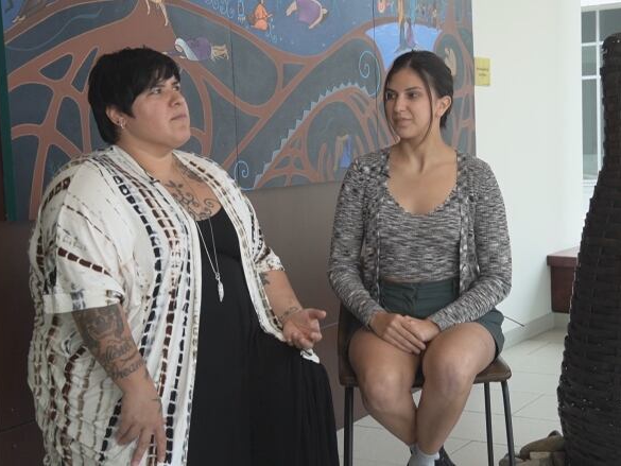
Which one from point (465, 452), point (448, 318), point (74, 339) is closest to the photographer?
point (74, 339)

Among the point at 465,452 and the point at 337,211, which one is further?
the point at 465,452

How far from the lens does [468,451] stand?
3413 millimetres

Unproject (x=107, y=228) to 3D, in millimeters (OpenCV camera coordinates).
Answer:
(-423, -9, 1917)

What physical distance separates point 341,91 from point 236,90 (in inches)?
26.1

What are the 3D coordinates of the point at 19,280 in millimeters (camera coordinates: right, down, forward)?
(-746, 123, 2364)

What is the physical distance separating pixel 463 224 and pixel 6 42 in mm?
1318

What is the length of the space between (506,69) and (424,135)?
8.43ft

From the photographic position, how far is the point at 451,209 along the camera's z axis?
263cm

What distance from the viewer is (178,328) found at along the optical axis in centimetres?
203

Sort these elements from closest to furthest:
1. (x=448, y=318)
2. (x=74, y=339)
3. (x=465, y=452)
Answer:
(x=74, y=339) < (x=448, y=318) < (x=465, y=452)

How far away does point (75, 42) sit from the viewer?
8.13ft

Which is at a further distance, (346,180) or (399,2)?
(399,2)

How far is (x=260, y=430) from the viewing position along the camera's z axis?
89.1 inches

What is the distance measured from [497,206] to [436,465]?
814 mm

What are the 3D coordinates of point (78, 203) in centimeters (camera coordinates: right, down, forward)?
(-48, -6, 191)

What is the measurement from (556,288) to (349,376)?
3409 mm

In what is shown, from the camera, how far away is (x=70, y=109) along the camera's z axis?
2469 mm

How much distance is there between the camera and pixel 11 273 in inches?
92.2

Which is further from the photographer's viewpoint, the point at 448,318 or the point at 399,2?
the point at 399,2

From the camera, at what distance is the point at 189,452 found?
2.10 meters

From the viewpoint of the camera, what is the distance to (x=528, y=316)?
5385 mm

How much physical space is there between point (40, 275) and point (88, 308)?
160 mm
